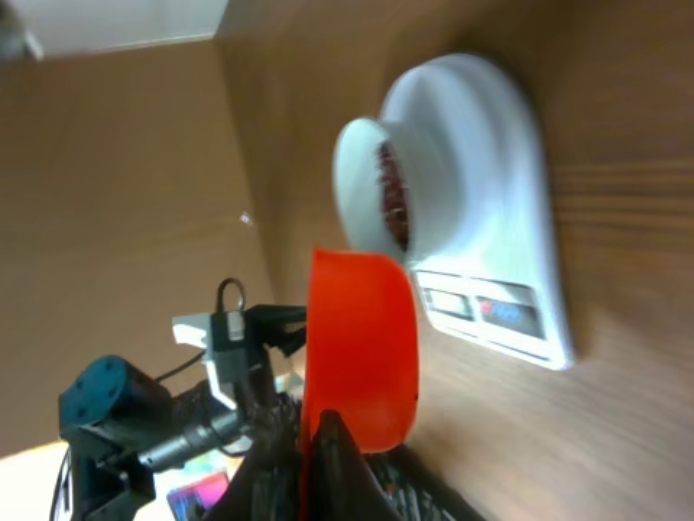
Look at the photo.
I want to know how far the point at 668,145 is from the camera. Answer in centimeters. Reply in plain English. 23.5cm or so.
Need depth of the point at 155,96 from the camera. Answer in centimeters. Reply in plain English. 100.0cm from the camera.
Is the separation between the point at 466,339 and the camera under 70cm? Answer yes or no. yes
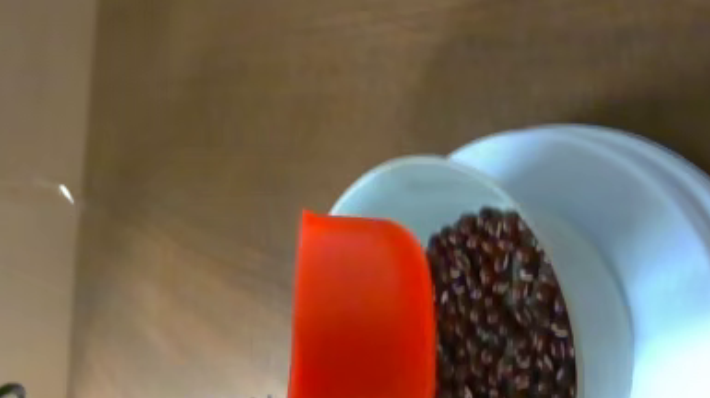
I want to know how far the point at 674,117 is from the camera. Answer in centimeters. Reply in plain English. 21.4cm or so.
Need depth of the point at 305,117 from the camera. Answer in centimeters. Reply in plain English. 39.6cm from the camera.
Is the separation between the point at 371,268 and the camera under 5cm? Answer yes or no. no
